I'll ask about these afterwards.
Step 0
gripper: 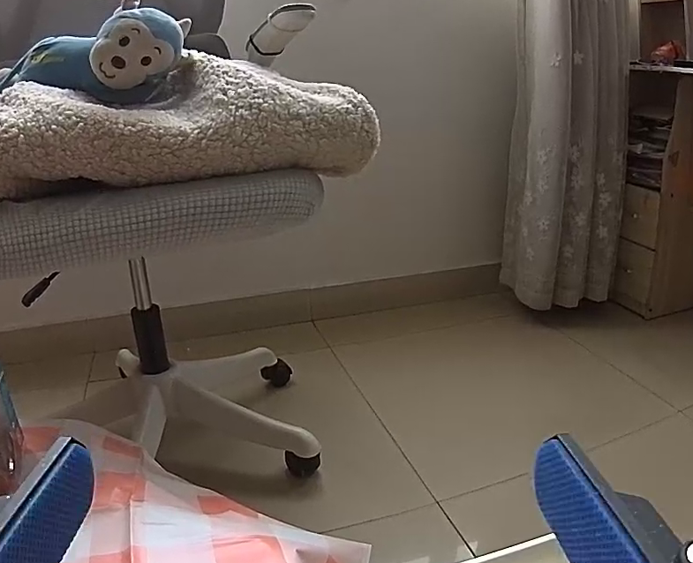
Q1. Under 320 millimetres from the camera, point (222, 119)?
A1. Nope

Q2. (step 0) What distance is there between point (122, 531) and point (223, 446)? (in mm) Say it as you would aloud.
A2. Five hundred fifty-six millimetres

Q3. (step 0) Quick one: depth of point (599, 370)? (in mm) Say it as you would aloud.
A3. One thousand one hundred seventy-four millimetres

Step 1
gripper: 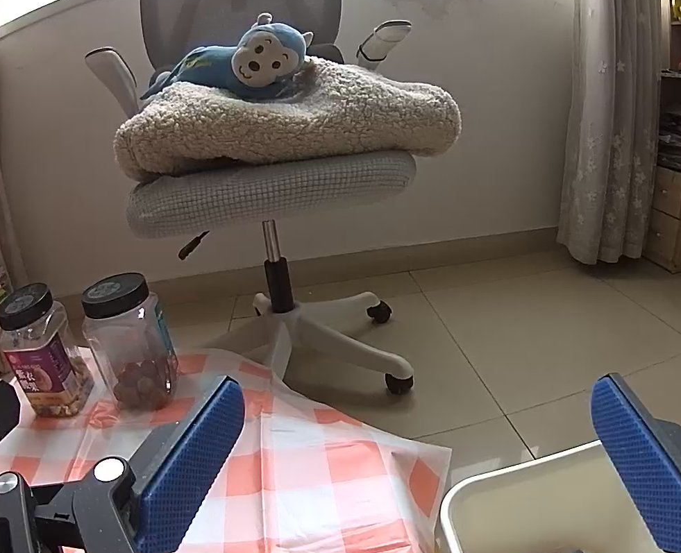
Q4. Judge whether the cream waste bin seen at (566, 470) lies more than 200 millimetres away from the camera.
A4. Yep

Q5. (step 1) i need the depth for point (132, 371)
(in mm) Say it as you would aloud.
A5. Four hundred ninety-five millimetres

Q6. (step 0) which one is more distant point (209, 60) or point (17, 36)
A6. Point (17, 36)

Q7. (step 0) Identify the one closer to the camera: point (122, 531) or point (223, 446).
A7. Point (122, 531)

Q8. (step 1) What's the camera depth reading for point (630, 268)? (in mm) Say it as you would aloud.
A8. One thousand two hundred sixty-five millimetres

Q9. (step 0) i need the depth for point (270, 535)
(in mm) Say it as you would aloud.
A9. Four hundred thirty-one millimetres

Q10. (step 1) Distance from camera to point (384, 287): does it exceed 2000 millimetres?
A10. Nope

